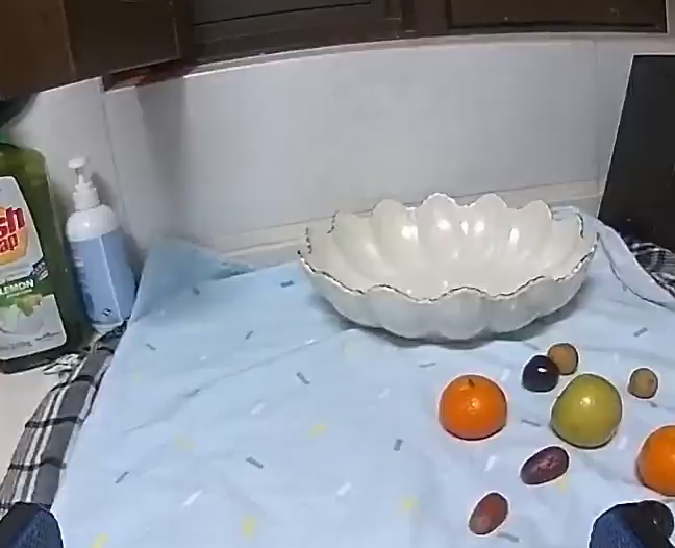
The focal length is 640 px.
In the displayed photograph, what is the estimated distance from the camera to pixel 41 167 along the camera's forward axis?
0.568 metres

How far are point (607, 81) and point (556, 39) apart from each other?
90mm

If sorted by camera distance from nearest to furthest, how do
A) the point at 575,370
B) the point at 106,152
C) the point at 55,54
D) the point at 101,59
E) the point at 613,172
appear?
1. the point at 55,54
2. the point at 101,59
3. the point at 575,370
4. the point at 106,152
5. the point at 613,172

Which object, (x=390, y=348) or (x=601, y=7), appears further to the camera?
(x=601, y=7)

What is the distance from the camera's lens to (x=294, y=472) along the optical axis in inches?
15.54

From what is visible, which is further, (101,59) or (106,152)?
(106,152)

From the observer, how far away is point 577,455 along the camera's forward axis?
0.375 meters

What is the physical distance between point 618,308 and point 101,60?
48.0cm

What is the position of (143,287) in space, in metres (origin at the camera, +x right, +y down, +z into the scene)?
(-0.205, 0.012, 0.656)

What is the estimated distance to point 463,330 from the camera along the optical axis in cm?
50.3

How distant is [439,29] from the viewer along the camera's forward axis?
742 millimetres

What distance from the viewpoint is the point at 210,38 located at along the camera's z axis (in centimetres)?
75.6

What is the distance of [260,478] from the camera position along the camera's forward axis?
0.392 m

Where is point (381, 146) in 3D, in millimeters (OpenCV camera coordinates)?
(50, -144, 712)

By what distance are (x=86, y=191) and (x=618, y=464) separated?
20.81 inches

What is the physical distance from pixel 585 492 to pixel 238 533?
20.6 centimetres

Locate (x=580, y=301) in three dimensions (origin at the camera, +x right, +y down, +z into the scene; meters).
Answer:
(0.229, 0.023, 0.573)

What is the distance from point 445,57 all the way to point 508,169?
6.27 inches

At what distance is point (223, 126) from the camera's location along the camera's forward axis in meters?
0.666

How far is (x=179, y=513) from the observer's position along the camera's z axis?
14.32 inches

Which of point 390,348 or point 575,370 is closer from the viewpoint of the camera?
point 575,370

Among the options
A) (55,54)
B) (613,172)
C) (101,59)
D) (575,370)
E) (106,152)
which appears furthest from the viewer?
(613,172)

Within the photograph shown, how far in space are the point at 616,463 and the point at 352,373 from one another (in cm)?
22.2
